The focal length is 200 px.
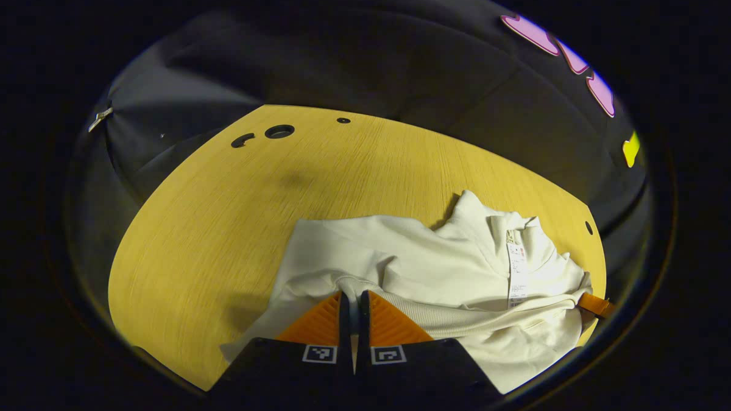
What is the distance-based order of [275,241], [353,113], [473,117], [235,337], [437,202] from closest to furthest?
[235,337]
[275,241]
[437,202]
[473,117]
[353,113]

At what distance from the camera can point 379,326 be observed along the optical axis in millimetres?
87

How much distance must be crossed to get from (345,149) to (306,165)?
71mm

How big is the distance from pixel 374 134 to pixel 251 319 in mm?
352

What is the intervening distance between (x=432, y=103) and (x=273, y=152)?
0.961 ft

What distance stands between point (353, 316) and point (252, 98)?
50.6 centimetres

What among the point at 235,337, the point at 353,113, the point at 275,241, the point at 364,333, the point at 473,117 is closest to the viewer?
the point at 364,333

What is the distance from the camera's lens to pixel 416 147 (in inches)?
12.85

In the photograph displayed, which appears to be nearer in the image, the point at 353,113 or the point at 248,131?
the point at 248,131

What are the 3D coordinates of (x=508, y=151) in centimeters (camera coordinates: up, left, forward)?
(14.1, -32.4, 33.9)

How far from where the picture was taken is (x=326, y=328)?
8.3 centimetres

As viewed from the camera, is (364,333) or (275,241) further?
(275,241)

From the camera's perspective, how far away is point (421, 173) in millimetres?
277

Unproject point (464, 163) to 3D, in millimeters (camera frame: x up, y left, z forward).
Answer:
(88, -182, 318)

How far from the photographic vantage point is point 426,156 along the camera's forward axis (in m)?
0.31

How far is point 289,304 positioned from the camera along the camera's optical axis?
0.13 metres

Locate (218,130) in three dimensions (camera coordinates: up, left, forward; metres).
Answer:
(0.217, 0.362, 0.351)

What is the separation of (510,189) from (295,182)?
1.217 ft

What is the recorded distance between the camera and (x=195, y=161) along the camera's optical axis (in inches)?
9.27

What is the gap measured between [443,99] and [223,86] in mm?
472

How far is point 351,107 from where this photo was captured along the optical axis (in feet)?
1.19

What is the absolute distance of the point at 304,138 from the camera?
0.30m

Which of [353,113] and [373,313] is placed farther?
[353,113]
